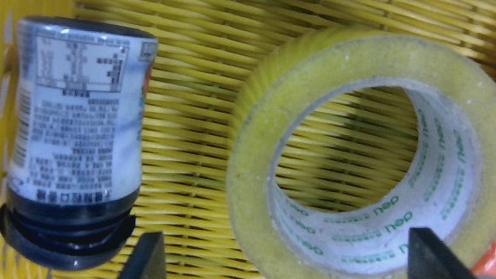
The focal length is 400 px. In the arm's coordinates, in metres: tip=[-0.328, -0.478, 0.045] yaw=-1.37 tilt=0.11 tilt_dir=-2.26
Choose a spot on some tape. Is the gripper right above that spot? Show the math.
Tape: pixel (455, 190)
Where the gripper would land: (283, 238)
Gap right in the picture: about 0.071 m
Gap up in the picture: about 0.015 m
Picture right, in the arm's axes = (cos(yaw), sin(yaw)) = (cos(-1.37), sin(-1.37)) = (0.199, -0.980)
Picture up, in the arm's axes = (-sin(yaw), cos(yaw)) = (0.980, 0.199)
Move = gap right * picture right + gap up * picture up = 0.071 * (0.199, -0.980) + 0.015 * (0.980, 0.199) = (0.029, -0.067) m
Goal = tip + move = (-0.328, -0.478) + (0.029, -0.067) = (-0.299, -0.545) m
Length of the move = sqrt(0.029^2 + (-0.067)^2) = 0.073 m
Lined up (within 0.02 m)? 0.073 >= 0.02, so no
